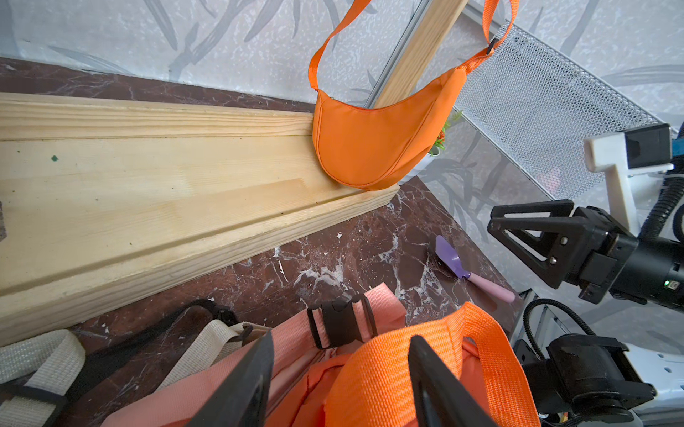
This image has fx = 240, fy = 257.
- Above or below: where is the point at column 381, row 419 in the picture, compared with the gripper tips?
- below
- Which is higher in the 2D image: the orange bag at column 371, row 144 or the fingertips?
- the orange bag at column 371, row 144
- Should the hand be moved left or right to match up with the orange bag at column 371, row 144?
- right
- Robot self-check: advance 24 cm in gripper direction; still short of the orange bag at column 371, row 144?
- yes
